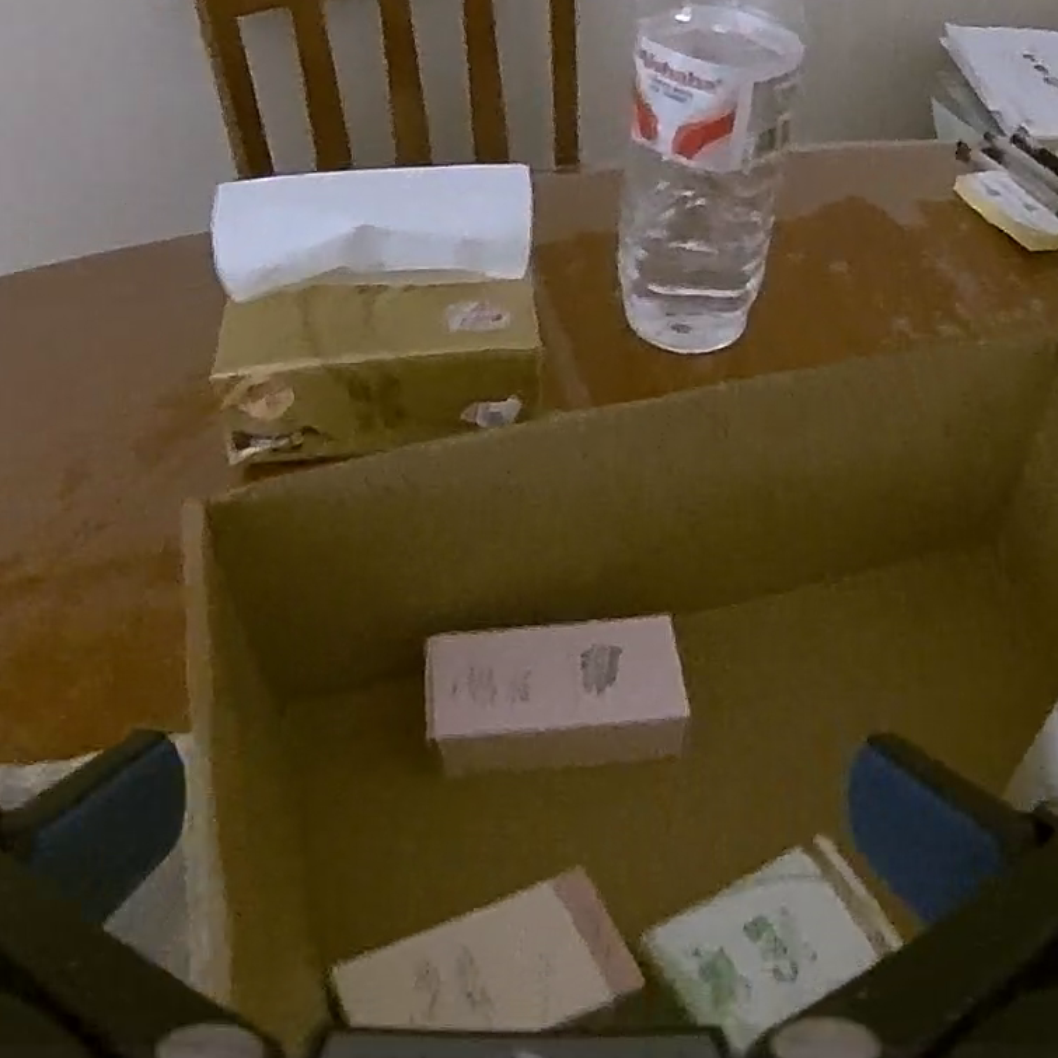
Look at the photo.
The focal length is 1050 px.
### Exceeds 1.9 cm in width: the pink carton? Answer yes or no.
Yes.

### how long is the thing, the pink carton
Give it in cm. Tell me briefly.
Somewhere around 8.0 cm.

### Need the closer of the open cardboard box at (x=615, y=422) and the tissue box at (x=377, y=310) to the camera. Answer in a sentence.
It looks like the open cardboard box is nearer.

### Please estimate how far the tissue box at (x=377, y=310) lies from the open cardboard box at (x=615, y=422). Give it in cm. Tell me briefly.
approx 15.5 cm

